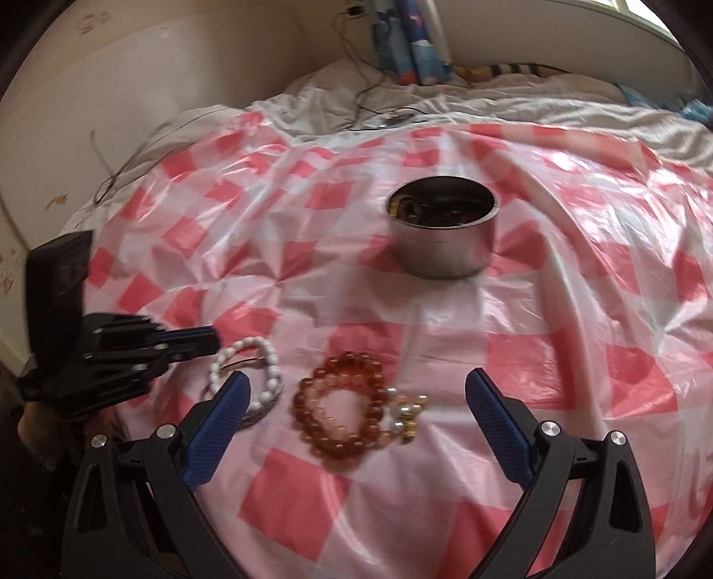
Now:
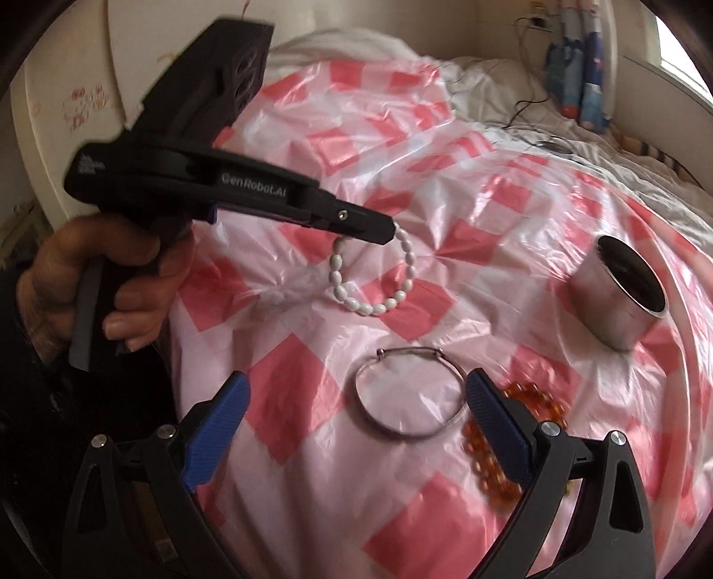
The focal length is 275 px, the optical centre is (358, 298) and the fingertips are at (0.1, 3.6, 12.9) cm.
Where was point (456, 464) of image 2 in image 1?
[288, 438]
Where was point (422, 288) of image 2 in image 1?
[254, 315]
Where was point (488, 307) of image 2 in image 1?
[309, 306]
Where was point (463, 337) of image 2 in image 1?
[287, 340]
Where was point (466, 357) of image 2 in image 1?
[289, 355]
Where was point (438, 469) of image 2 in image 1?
[273, 446]
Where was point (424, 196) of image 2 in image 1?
[259, 239]
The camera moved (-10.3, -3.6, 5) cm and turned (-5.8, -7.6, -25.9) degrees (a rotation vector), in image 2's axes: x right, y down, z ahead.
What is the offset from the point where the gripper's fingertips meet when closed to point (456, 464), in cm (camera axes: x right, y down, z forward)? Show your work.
Match in image 1: (288, 438)
Lens distortion: too large to triangulate
Depth by eye ~ 11.3 cm
Right of the camera ~ 4.9 cm
Down from the camera ~ 8.3 cm
From the fingertips = (right, down, depth) - fingertips = (4.9, 8.3, 11.3) - (0.1, 3.6, 12.9) = (4.8, 4.7, -1.6) cm
If I closed now, would that point be between the fingertips? no
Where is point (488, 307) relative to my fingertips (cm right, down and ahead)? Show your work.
Match in image 1: (309, 306)
Lens distortion: too large to triangulate
Depth by eye ~ 18.8 cm
Right of the camera ~ 9.7 cm
Down from the camera ~ 0.6 cm
From the fingertips = (right, down, depth) - fingertips = (9.7, 0.6, 18.8) - (0.1, 3.6, 12.9) = (9.6, -3.0, 5.9) cm
If I closed now, would that point be between the fingertips? no
